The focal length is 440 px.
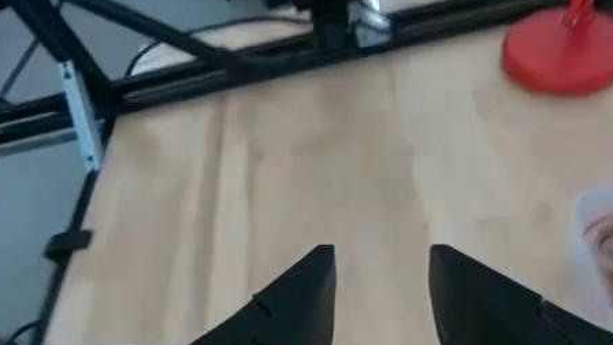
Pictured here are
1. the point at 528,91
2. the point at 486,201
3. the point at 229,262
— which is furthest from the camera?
the point at 528,91

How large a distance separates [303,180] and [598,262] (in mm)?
313

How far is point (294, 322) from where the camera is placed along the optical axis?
2.58 inches

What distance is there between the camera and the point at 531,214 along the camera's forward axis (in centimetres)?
41.9

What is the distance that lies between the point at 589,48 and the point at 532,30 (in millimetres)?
73

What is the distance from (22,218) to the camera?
0.717 m

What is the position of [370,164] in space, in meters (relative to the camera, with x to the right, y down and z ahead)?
(0.075, -0.009, 0.515)

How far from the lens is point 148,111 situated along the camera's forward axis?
70.1 cm

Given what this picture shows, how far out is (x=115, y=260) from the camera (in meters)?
0.522

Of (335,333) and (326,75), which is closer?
(335,333)

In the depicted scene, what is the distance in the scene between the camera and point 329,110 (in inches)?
23.34

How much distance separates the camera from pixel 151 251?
0.519 m

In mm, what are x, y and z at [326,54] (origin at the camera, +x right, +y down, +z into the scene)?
(30, -171, 646)

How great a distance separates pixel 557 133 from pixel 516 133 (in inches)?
1.69

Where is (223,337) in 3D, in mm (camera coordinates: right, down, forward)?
(-12, 23, 62)

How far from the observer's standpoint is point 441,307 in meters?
0.092

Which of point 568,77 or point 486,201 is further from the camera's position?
point 568,77

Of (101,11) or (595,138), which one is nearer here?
(595,138)

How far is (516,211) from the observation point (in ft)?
1.397

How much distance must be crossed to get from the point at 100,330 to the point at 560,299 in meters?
0.449

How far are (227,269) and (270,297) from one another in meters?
0.414

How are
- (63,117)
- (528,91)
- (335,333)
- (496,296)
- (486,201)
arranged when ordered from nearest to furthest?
(496,296) < (335,333) < (486,201) < (528,91) < (63,117)

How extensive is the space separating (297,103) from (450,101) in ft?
0.679
